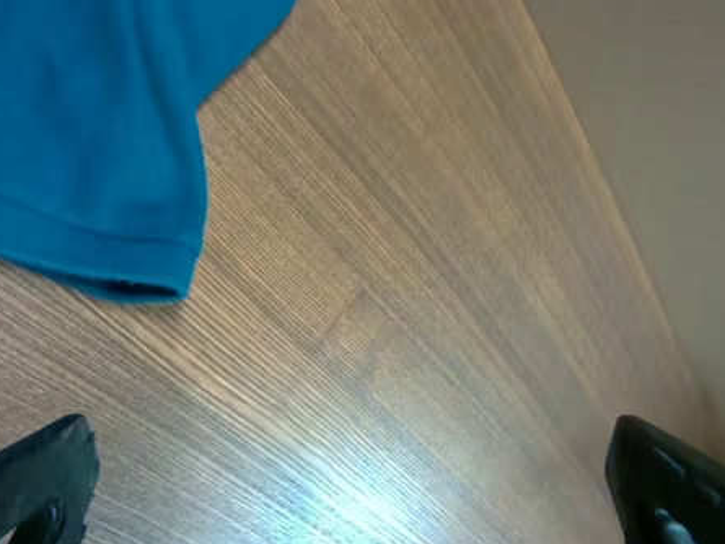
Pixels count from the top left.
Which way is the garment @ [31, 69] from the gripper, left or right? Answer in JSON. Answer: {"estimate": "left"}
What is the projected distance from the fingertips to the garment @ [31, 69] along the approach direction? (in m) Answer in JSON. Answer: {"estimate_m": 0.121}
